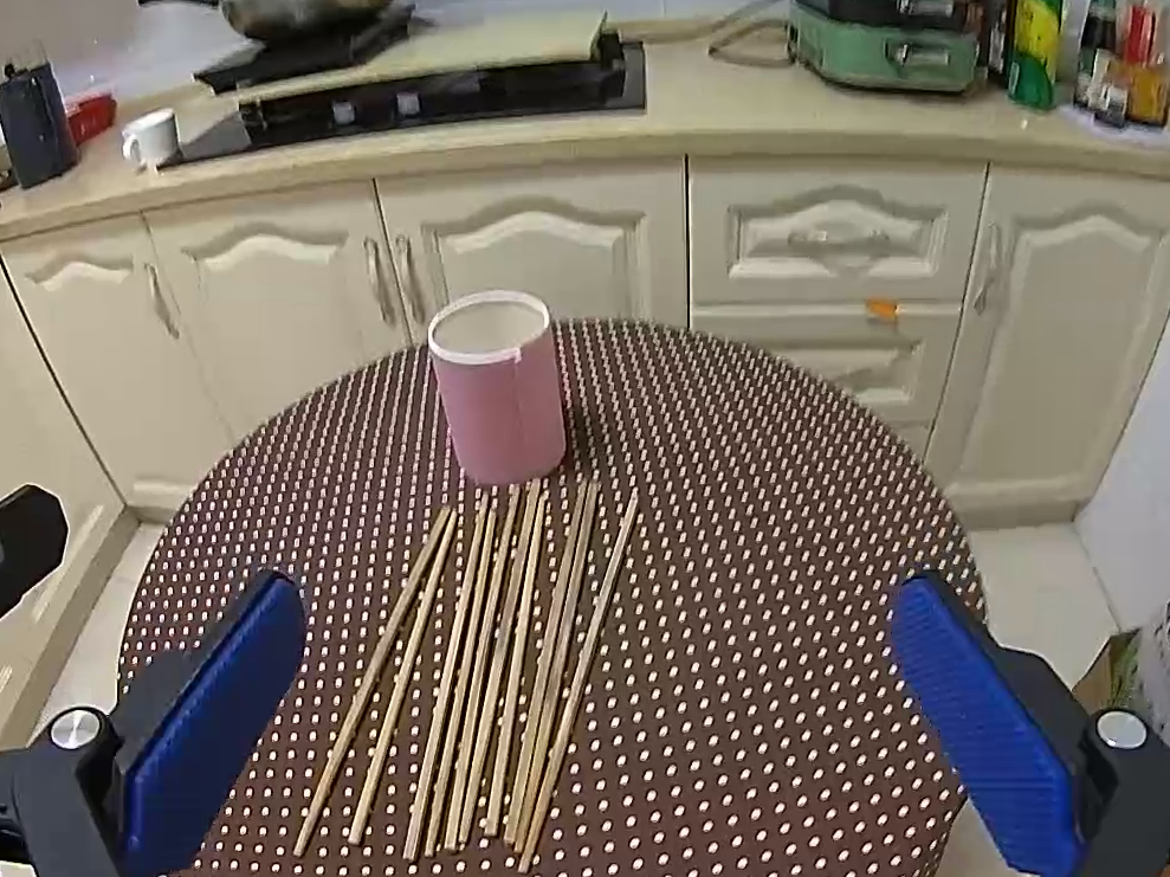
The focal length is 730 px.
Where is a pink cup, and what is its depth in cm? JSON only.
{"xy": [516, 367], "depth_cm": 43.8}
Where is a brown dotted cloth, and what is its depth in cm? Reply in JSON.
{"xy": [760, 800], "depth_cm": 29.8}
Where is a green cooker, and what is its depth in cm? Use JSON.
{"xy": [878, 14], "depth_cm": 84.1}
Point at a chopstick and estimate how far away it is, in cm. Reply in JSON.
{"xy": [385, 645], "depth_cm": 38.3}
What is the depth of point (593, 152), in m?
0.846
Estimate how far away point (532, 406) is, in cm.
46.2
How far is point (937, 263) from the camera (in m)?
0.908
